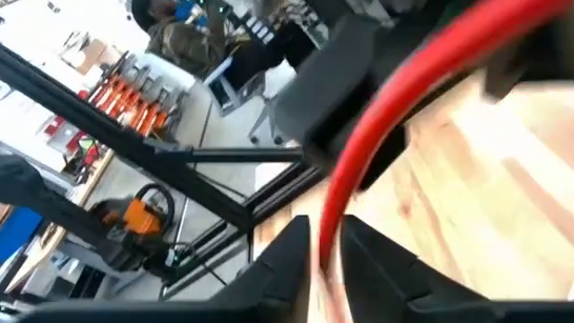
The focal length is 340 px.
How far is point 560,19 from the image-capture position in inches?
3.48

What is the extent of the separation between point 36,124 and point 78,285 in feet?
7.14

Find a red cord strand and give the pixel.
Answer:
[377, 119]

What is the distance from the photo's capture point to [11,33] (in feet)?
12.95

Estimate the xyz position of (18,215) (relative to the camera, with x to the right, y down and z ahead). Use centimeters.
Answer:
(-222.5, 44.7, 283.1)

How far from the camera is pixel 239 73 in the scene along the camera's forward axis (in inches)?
90.51

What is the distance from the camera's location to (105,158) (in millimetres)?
3066

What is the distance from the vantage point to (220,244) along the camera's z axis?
0.69 metres

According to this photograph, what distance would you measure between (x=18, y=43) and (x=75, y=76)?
63.4 cm

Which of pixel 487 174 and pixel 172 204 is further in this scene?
pixel 172 204

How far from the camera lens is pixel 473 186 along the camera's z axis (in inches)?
15.05

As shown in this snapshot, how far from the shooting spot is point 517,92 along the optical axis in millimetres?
414

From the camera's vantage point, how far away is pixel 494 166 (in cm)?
37.7

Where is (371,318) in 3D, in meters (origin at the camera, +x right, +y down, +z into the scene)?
(0.019, 0.035, 0.075)

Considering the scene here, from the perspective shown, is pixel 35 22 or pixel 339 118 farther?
pixel 35 22

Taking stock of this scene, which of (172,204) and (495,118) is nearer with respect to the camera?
(495,118)

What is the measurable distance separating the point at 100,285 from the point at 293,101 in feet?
12.26

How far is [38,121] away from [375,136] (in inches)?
199.79
